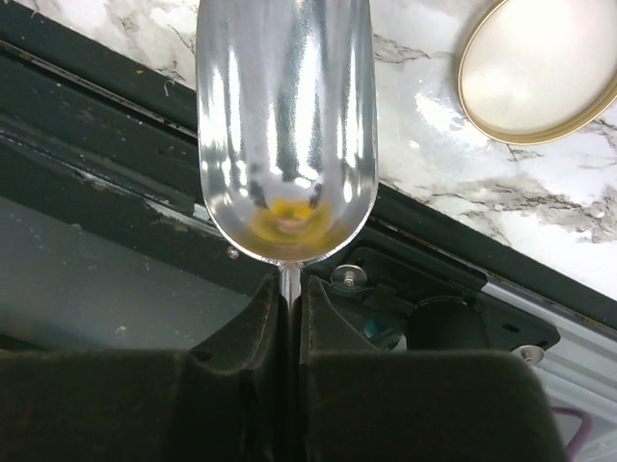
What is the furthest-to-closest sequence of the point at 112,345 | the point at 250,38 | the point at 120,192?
1. the point at 112,345
2. the point at 120,192
3. the point at 250,38

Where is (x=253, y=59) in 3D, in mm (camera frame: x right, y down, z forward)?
(-17, -50, 109)

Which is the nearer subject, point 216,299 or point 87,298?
point 216,299

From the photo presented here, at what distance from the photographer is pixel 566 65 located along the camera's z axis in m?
0.202

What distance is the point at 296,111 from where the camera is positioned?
11.1cm

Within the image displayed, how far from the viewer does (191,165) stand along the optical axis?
0.901ft

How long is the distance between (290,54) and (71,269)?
1.129 feet

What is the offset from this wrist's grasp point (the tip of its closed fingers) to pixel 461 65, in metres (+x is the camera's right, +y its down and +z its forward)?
(0.088, -0.111, 0.055)

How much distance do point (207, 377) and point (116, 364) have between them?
1.0 centimetres

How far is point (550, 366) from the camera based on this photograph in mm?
355

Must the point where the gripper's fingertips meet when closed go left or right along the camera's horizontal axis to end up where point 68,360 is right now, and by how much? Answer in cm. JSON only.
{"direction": "left", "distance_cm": 1.6}

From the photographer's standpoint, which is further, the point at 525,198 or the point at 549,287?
the point at 549,287

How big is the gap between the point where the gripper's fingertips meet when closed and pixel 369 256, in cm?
15.8

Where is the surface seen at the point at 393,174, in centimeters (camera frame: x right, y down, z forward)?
(5.6, -4.0, 25.7)

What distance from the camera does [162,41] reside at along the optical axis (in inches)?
8.78

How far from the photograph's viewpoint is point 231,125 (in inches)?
4.50

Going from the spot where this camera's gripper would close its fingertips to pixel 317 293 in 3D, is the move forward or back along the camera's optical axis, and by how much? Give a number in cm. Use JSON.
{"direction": "back", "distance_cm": 3.2}

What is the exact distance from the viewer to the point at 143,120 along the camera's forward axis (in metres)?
0.260

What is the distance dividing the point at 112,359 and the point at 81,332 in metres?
0.467

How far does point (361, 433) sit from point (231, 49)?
0.359 ft

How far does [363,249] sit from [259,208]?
0.610 feet

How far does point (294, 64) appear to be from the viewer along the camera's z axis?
0.358ft

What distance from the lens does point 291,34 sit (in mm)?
108

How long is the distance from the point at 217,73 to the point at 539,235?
254 millimetres

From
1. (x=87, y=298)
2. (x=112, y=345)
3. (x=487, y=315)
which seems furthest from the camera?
(x=112, y=345)

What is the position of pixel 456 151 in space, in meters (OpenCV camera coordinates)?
(0.093, -0.052, 0.241)

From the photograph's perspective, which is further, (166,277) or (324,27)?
(166,277)
